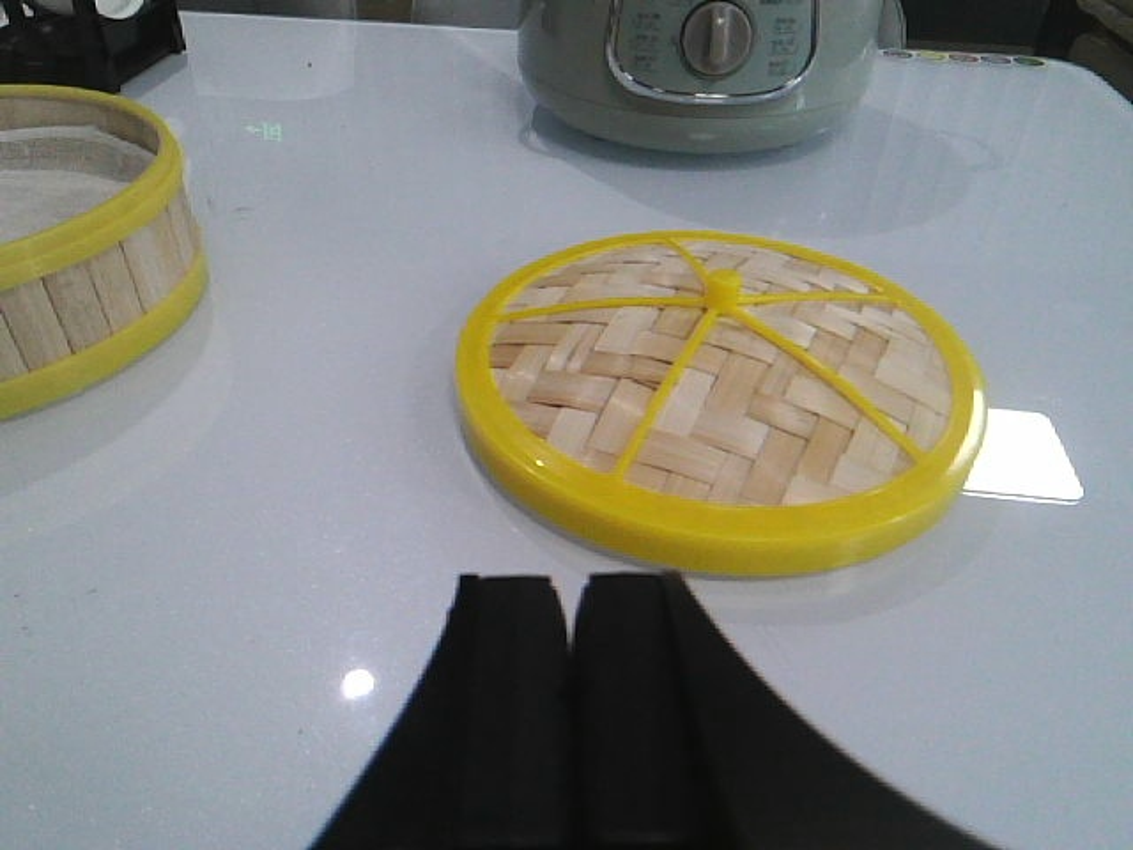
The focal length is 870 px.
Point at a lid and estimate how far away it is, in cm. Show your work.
Position in the image: (710, 402)
Edge pixels: (458, 359), (978, 446)
Size in pixels = √((978 - 458)² + (446 - 359)²) = 527 px
Real size ≈ 20.3 cm
Depth = focal length · real size / size in pixels = 870 · 20.3 / 527 = 33.5 cm
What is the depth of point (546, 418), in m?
0.324
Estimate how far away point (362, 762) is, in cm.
24.1
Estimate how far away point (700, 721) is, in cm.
8.0
